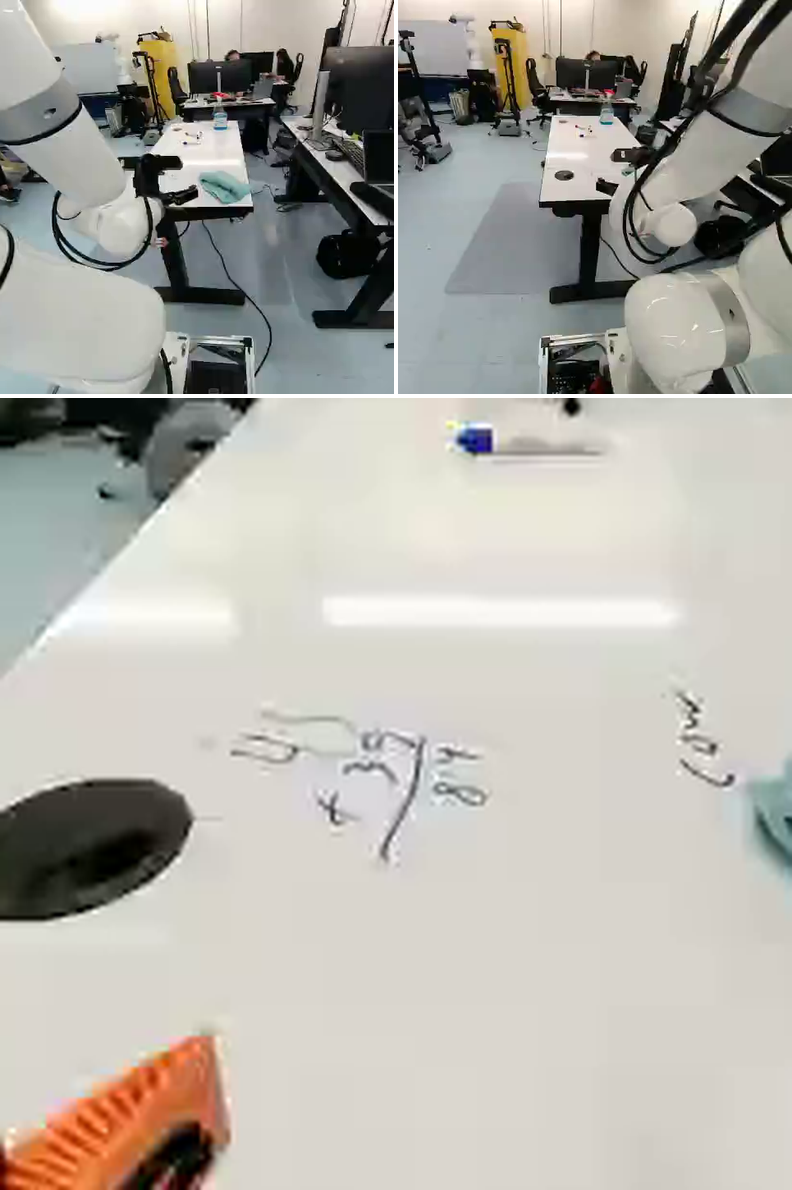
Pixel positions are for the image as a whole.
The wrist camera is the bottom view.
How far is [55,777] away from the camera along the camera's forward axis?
447 mm

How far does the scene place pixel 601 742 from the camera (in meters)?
0.42

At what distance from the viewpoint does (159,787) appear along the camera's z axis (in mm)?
426

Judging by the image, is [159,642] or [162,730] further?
[159,642]

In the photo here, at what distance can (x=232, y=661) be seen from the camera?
1.698 ft

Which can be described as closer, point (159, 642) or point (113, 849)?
point (113, 849)

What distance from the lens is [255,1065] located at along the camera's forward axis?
0.976 feet

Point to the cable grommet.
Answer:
[71,854]

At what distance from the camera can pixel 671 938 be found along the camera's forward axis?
31.5 centimetres

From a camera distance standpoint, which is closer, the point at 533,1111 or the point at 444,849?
the point at 533,1111

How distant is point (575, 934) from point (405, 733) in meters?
0.15

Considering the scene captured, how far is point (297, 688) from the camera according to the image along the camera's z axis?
1.607 feet

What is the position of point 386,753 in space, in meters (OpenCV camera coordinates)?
(-0.002, -0.017, 0.432)

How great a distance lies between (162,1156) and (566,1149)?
0.13 meters

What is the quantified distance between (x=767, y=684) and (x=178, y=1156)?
370mm

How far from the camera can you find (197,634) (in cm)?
54.8

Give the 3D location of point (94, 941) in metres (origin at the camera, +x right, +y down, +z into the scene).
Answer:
(-0.106, 0.055, 0.355)

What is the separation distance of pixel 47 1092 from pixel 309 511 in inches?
19.13
